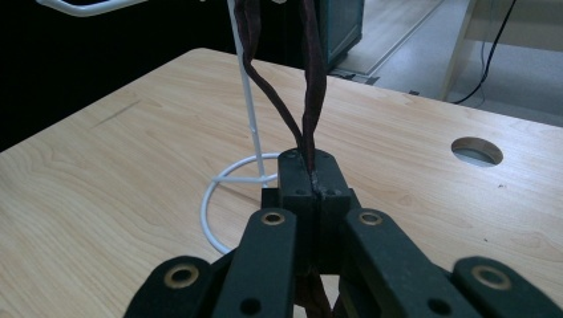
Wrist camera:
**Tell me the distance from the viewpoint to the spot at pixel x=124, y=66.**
The camera is separated from the spot at pixel x=124, y=66 by 0.765 m.

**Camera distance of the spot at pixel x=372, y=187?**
Looking through the camera, the spot at pixel x=372, y=187 is about 0.295 m away.

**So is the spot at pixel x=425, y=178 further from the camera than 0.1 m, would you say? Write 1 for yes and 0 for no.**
1

